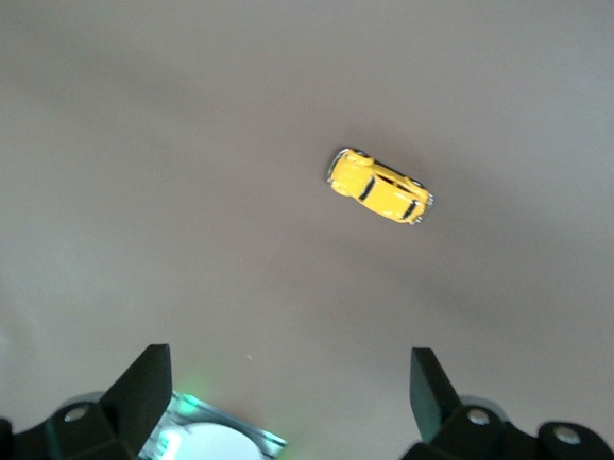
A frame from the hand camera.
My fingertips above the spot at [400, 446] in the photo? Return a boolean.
True
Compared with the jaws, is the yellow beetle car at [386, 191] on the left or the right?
right
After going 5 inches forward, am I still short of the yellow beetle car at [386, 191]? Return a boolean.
True
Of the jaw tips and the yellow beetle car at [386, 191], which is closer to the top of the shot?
The yellow beetle car at [386, 191]
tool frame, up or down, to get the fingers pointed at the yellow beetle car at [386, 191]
Up
